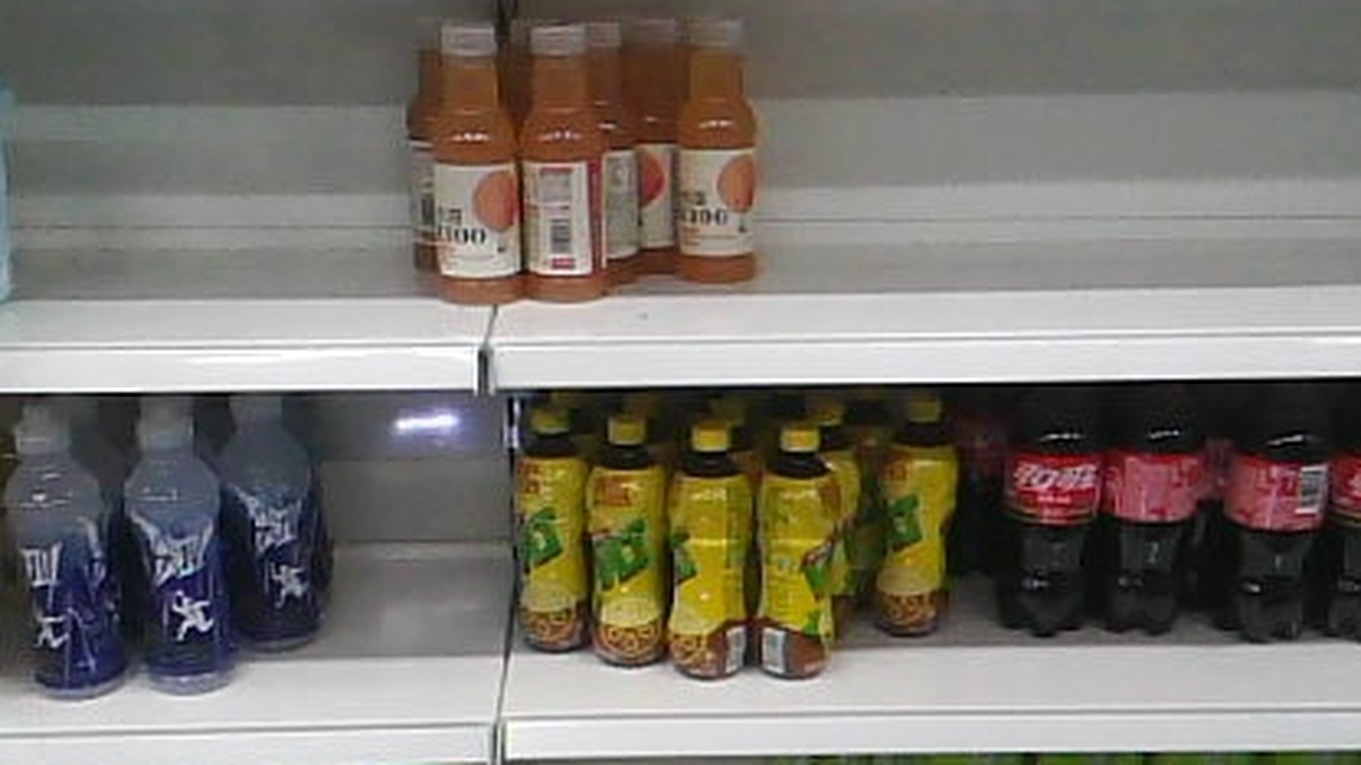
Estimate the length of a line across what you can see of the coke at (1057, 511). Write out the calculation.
Real size: about 6.3 cm
Edge pixels: (1001, 505), (1092, 515)
Apparent size = sqrt((1092 - 1001)^2 + (515 - 505)^2) = 92 px
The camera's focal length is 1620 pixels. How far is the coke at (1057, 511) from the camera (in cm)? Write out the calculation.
Distance = focal length * real size / apparent size = 1620 * 6.3 / 92 = 110.9 cm
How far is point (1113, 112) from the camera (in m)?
1.413
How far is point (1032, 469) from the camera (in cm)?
113.2
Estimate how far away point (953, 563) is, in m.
1.225
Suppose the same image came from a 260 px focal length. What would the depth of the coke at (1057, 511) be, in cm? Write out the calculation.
Distance = focal length * real size / apparent size = 260 * 6.3 / 92 = 17.8 cm
